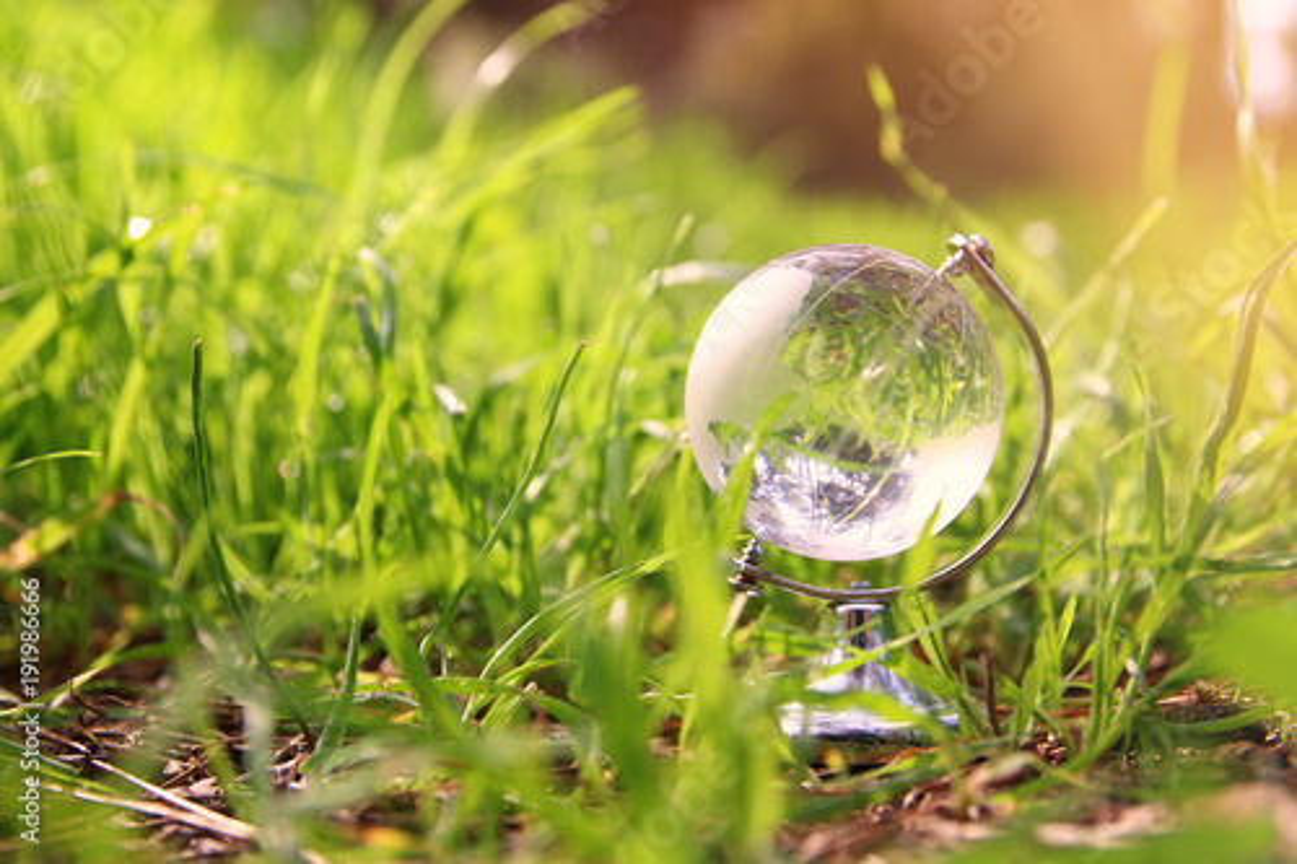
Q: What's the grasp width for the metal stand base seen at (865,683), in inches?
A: approx. 1.0 inches
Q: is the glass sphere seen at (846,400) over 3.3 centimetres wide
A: yes
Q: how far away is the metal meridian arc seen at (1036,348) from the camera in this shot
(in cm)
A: approx. 26.8 centimetres
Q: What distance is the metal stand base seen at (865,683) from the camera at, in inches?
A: approx. 11.0 inches
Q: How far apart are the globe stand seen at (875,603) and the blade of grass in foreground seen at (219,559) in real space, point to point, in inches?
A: approx. 4.1 inches
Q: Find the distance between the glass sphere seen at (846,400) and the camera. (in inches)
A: approx. 10.4 inches
